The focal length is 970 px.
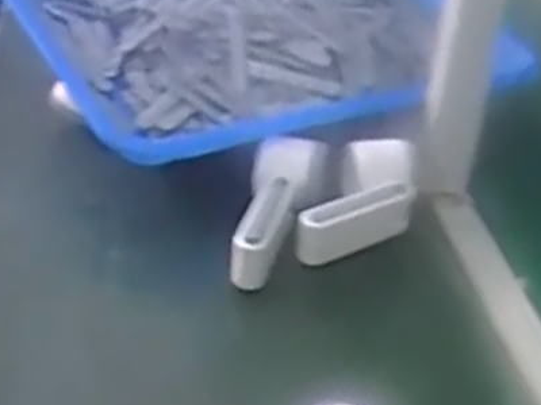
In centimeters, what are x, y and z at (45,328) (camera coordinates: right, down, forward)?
(-14.7, 8.3, 63.1)

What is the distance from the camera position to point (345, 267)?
698 millimetres

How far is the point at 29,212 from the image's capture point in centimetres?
70.1

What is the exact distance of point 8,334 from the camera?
2.037ft

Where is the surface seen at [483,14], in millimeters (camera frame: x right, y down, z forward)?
(171, -151, 777)

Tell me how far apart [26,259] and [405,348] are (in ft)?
0.877

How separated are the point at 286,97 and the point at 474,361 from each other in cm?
27.2

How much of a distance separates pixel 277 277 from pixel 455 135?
22.7cm

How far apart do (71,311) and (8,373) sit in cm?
6.8

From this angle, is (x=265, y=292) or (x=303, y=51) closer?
(x=265, y=292)

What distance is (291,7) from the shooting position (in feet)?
2.760

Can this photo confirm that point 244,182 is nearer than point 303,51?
Yes

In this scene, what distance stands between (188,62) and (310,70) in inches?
3.99

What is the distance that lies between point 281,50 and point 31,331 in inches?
12.42

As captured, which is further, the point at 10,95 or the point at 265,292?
the point at 10,95

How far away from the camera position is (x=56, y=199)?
0.715m

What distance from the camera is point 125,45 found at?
2.544 feet

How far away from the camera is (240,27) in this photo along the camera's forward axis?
790mm

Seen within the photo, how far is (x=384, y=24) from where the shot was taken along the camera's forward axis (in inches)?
35.68

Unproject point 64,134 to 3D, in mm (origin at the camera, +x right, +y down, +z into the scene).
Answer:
(-160, -53, 754)

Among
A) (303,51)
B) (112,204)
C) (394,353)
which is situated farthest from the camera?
(303,51)

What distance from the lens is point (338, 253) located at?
702 millimetres

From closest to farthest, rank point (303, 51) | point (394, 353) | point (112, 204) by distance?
point (394, 353), point (112, 204), point (303, 51)
